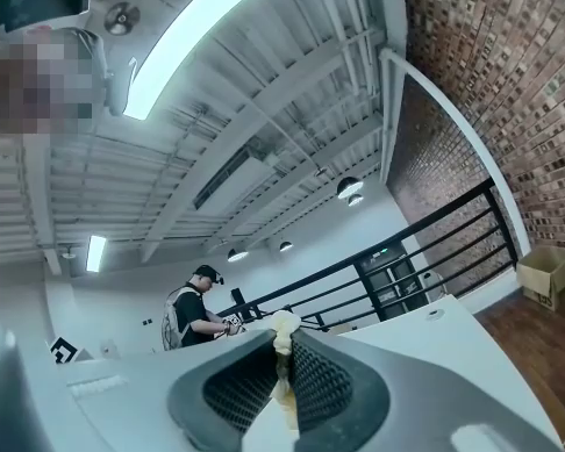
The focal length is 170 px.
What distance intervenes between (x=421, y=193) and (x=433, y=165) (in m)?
0.99

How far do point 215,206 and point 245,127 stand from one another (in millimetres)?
1346

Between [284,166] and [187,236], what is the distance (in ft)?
8.45

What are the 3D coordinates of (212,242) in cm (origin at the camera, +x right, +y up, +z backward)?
(-175.2, -38.7, -418.7)

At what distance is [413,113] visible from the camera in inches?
62.45

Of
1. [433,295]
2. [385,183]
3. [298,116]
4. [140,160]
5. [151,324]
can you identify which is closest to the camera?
[140,160]

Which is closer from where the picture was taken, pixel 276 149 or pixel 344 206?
pixel 276 149

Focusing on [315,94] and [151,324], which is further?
[151,324]

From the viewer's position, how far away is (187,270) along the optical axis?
12.856ft

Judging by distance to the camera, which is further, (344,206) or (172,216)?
(344,206)

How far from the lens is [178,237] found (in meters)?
3.51

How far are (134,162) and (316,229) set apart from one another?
15.417 feet

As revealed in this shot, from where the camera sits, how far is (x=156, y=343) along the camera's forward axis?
2.59 m

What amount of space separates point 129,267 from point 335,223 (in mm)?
5238

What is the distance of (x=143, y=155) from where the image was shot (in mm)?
1584

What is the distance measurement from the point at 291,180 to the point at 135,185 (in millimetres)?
2421

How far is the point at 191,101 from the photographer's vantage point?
1.38 m

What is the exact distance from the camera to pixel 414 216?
143.12 inches

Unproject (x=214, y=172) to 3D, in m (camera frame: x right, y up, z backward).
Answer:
(-0.803, 0.641, -1.989)

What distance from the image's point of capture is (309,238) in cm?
540.4

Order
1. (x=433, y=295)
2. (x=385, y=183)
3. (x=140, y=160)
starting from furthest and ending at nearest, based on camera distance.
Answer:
(x=385, y=183) → (x=433, y=295) → (x=140, y=160)

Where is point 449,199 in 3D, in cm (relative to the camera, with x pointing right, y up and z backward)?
(222.3, 41.1, -180.4)

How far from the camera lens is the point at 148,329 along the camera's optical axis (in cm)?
262.7
